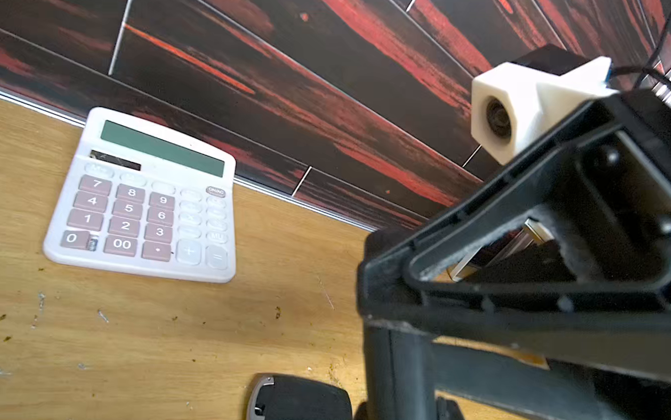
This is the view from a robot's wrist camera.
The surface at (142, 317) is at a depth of 26 cm.
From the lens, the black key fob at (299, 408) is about 24 cm away.
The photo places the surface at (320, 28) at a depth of 40 cm.
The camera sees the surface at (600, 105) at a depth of 7 cm.
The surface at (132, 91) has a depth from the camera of 41 cm.
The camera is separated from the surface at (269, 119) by 45 cm.
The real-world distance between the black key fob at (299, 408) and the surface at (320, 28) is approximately 36 cm.
